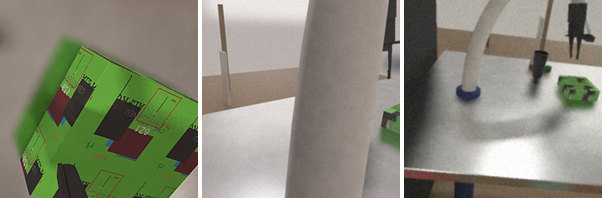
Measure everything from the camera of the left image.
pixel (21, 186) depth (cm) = 23.4
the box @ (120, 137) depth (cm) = 19.6
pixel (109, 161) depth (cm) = 20.4
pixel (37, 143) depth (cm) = 20.0
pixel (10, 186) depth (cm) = 22.8
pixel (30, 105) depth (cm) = 19.7
